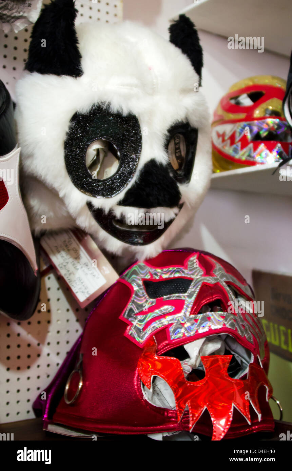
Work out how far the pink and silver lucha mask at [168, 356] is from the camera's viewpoint.
54.4 cm

Work out how far the metal ring at [68, 385] is from the camera's viewpoint.
59.6 cm

Work out how far the point at [206, 396] is from the camera's viewpoint.
50.3 cm

Work out how far the point at [290, 114] is from the camera's viewpoint.
65.0 cm

Work out how far the point at [183, 69] is from the camera's viewpoint.
61.3 cm

